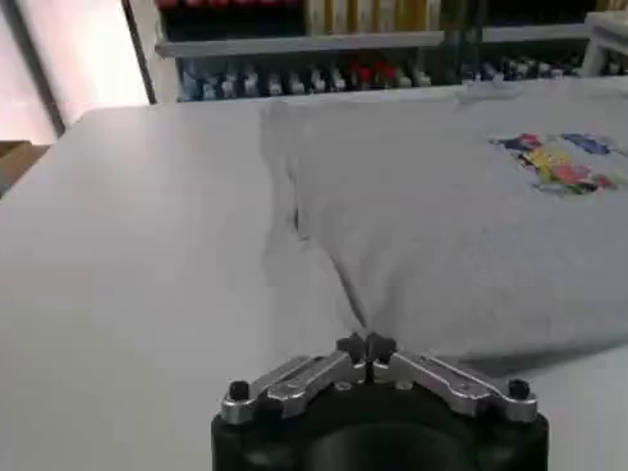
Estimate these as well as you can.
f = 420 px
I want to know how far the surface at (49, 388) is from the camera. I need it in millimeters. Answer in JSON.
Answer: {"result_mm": 251}
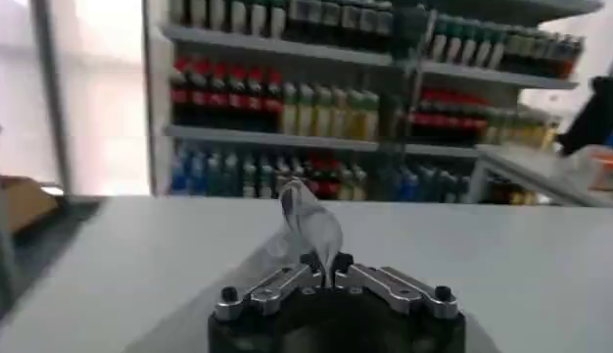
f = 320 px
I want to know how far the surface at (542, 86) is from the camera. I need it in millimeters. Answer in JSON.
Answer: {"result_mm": 1526}
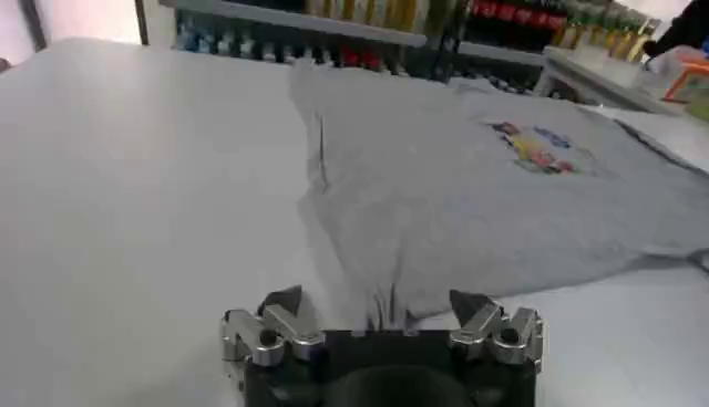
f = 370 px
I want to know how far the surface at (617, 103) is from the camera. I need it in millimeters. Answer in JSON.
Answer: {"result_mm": 1006}
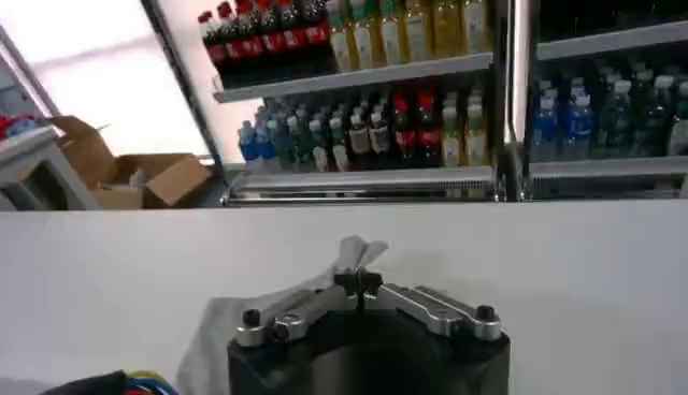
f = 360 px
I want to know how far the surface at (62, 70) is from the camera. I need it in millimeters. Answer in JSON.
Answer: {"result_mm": 2196}
